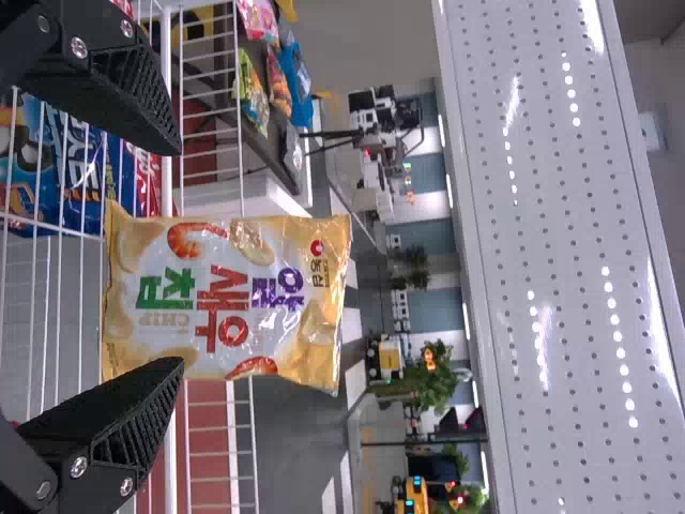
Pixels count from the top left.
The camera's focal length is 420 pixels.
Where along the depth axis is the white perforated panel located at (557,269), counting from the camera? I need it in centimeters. Estimated at 40.7 centimeters.
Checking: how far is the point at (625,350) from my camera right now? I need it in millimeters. Around 388 millimeters.
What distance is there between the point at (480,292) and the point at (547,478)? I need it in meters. Around 0.177 meters, point to point.
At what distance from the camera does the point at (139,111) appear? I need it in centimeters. 13.1 centimeters, roughly.
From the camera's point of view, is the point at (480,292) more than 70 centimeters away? No.
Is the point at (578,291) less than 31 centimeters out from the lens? No.
